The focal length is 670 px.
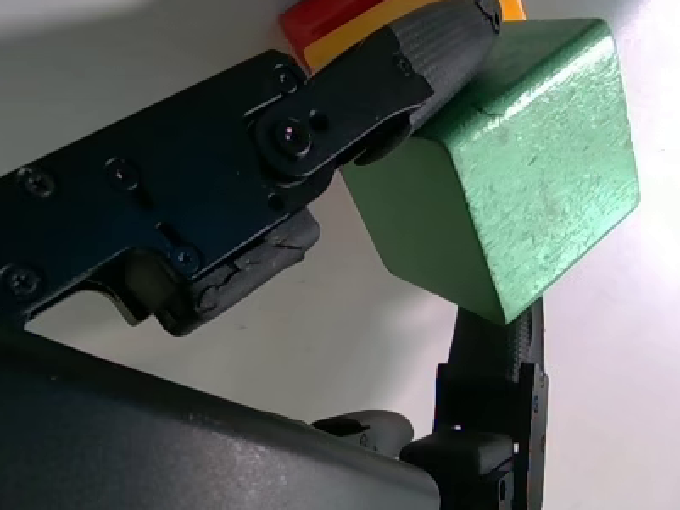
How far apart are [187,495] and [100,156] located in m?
0.040

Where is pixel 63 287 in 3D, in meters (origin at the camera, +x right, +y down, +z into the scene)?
(-0.031, 0.004, 0.076)

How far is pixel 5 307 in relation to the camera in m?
0.072

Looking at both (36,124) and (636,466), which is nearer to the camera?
(36,124)

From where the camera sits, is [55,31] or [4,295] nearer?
[4,295]

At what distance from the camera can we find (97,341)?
27.6 cm

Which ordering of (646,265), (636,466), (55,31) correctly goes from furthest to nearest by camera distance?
(636,466), (646,265), (55,31)

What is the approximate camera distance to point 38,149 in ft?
0.795

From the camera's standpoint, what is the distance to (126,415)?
2.39 inches

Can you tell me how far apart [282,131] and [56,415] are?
0.156ft

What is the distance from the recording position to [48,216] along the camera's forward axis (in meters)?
0.076

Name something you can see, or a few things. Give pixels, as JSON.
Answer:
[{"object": "green block", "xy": [523, 173]}]

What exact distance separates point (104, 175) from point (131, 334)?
213mm

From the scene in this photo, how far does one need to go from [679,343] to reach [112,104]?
1.100 ft

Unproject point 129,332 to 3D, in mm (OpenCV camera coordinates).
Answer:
(-87, 33, 280)

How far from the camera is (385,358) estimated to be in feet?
1.076

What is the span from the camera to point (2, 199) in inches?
2.92

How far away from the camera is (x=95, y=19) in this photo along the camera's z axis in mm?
232
